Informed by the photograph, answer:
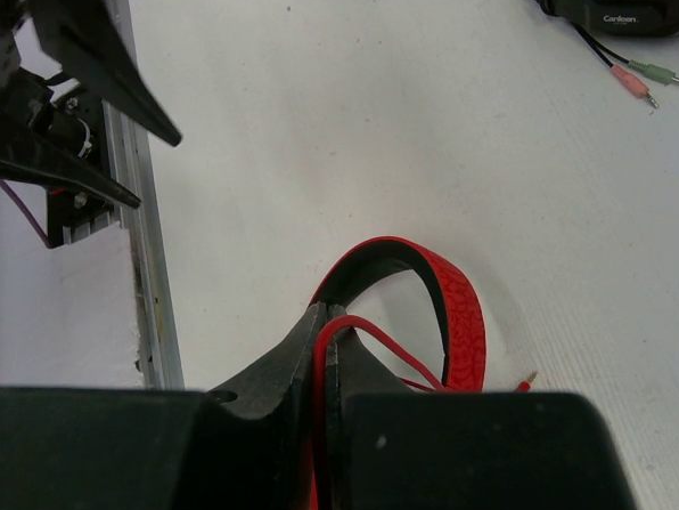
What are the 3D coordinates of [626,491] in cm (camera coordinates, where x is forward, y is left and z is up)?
(2.8, -1.9, -1.5)

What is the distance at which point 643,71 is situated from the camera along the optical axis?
13.40 inches

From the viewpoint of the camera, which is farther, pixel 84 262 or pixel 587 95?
pixel 84 262

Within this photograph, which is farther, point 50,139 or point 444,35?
point 50,139

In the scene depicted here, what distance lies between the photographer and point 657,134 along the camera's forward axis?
12.89 inches

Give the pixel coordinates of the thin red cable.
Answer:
[320,420]

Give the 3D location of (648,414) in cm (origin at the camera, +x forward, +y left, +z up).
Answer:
(3.1, -2.2, -1.1)

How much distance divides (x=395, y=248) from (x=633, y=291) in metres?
0.17

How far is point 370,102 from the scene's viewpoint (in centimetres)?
42.7

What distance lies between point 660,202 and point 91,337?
53.2 centimetres

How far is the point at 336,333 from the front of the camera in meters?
0.12

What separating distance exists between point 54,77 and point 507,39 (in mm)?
562

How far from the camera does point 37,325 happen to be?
1.665 feet

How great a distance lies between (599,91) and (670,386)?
226 millimetres

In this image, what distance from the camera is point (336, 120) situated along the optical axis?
1.430ft

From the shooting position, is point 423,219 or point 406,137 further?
point 406,137

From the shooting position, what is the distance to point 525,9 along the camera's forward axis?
0.40 m

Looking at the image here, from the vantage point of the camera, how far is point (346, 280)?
352 mm
